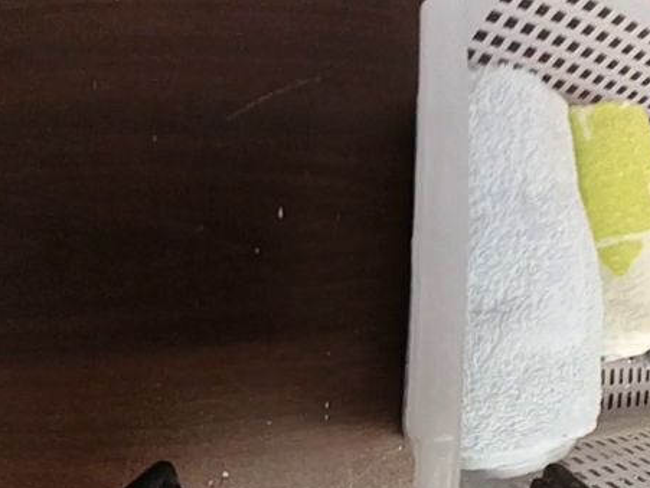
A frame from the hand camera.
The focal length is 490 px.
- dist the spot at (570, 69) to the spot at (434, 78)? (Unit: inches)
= 5.9
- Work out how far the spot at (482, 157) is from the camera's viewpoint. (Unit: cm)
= 19.2
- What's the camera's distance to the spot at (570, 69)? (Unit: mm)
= 239
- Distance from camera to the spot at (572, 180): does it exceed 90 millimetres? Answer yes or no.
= Yes.
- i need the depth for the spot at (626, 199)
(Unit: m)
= 0.214
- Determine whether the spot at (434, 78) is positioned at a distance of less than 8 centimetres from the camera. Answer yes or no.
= No.
